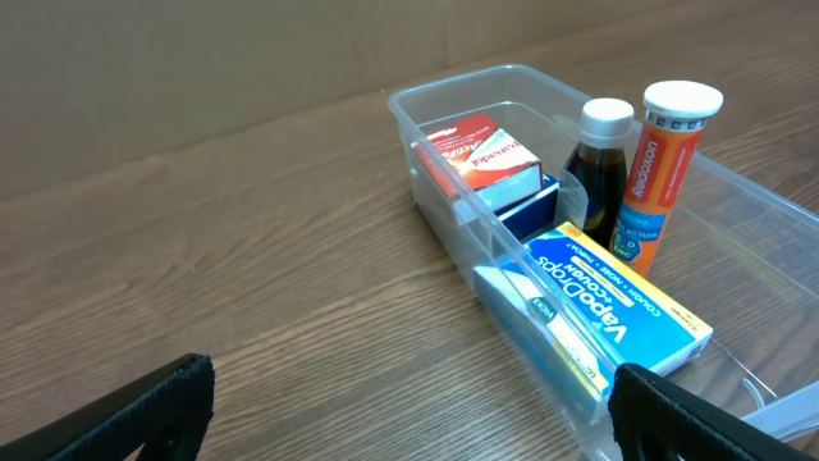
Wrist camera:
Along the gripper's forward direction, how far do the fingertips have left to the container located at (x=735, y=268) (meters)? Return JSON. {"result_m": 0.138}
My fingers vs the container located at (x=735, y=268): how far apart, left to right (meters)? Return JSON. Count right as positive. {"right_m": 0.191}
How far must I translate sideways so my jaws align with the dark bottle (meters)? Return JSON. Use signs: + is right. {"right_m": 0.118}
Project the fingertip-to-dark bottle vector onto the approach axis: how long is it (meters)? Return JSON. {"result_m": 0.187}
